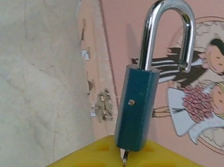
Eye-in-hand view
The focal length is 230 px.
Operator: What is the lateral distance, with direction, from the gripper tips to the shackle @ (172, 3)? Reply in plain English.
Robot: 1.5 cm to the right or so.
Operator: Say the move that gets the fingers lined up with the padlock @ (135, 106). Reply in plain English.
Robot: Roughly 0.3 cm to the right and 3.0 cm up.
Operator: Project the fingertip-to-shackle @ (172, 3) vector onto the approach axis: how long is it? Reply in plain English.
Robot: 0.7 cm in the pointing direction.
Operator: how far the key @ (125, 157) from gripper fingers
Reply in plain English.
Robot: 1.9 cm, roughly.
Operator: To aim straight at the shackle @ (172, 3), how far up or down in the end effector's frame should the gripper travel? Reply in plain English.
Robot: That's 5.7 cm up, gripper frame.
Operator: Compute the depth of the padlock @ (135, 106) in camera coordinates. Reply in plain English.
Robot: 7.0 cm from the camera.
